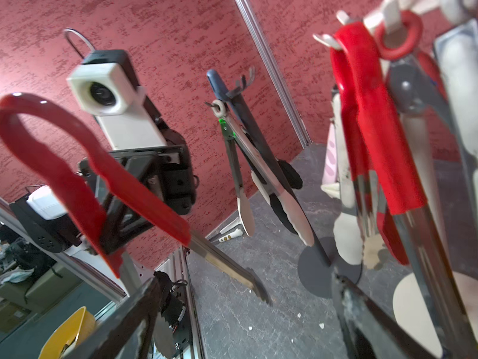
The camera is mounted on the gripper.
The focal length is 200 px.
Laterally, the dark grey rack at <314, 267> lies away from the gripper tips by 162 millimeters right.
Only counting the approach direction, the dark grey rack at <314, 267> is forward of the fingertip plane by 271 millimeters.
